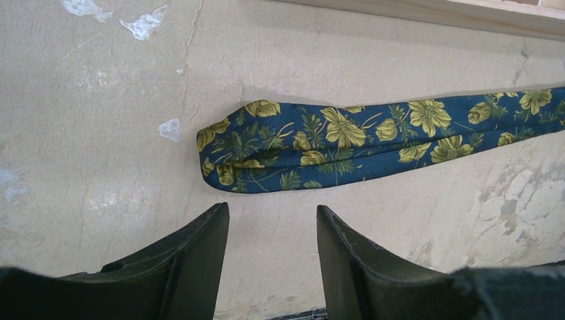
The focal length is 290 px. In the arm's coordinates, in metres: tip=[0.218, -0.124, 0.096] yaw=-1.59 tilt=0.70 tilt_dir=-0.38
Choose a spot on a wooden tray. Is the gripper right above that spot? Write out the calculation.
Wooden tray: pixel (532, 18)
Where the gripper would land: (247, 174)
Offset right in the picture ≈ 0.224 m
Offset up in the picture ≈ 0.123 m
Picture right, in the arm's axes = (cos(yaw), sin(yaw)) = (cos(-1.59), sin(-1.59)) = (-0.019, -1.000)
Picture up, in the arm's axes = (-sin(yaw), cos(yaw)) = (1.000, -0.019)
Move = offset right · picture right + offset up · picture up = 0.224 · (-0.019, -1.000) + 0.123 · (1.000, -0.019) = (0.119, -0.226) m
Target = tip + move = (0.218, -0.124) + (0.119, -0.226) = (0.337, -0.350) m
Distance to move = √(0.119² + (-0.226)²) = 0.255 m
Lined up (within 0.02 m)? 0.255 ≥ 0.02, so no
